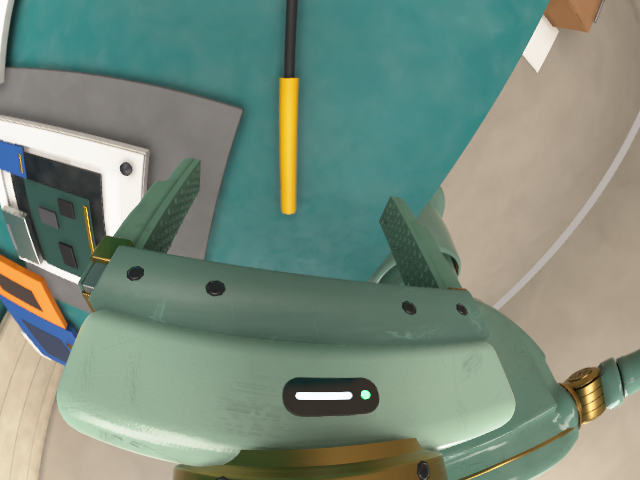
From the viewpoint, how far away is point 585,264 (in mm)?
1348

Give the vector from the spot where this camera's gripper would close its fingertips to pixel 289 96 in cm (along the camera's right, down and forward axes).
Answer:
(-1.4, -10.3, 7.0)

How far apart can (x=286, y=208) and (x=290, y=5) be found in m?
0.213

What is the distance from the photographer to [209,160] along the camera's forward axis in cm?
25.9

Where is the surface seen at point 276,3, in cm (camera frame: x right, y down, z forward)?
(-3.9, -21.4, 17.2)

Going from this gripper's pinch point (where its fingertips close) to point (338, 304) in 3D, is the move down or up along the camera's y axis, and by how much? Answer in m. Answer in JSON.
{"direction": "down", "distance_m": 0.044}

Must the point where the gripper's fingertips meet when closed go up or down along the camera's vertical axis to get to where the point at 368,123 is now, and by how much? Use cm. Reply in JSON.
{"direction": "up", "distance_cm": 9.4}

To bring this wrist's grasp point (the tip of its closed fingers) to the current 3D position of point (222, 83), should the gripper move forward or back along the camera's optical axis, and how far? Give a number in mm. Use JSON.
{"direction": "forward", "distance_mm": 68}

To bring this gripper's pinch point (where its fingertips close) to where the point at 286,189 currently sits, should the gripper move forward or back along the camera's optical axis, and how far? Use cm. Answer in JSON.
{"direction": "forward", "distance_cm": 13.4}

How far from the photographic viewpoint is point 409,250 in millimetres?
126

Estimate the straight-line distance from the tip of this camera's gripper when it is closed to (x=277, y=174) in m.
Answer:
0.151

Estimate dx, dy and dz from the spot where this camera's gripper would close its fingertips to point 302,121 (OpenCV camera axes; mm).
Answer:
(-4, -92, 104)

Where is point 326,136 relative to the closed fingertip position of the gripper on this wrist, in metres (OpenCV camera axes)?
(0.020, -0.080, 0.116)

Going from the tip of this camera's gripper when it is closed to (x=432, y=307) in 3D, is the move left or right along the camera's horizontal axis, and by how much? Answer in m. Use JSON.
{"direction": "right", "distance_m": 0.046}

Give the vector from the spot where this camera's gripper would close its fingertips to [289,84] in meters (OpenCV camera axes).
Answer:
(-0.014, -0.112, 0.063)

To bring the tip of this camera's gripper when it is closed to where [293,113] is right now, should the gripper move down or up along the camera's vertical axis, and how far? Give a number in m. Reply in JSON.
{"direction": "up", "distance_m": 0.091}

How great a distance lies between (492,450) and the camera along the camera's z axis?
0.903ft

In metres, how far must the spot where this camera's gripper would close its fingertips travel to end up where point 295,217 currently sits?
0.181
